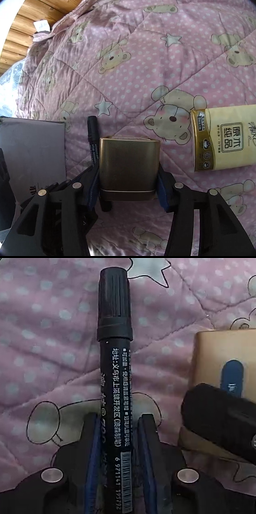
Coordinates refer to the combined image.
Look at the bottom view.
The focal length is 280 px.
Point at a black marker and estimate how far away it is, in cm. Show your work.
Pixel: (116, 387)
Endpoints: (101, 411), (132, 411)
Apparent size = 132 - 101 = 31 px
True size: about 1.3 cm
Distance from the camera = focal length * true size / apparent size = 280 * 1.3 / 31 = 11.7 cm
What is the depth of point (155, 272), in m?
0.140
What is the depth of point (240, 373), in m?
0.097
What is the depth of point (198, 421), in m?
0.094
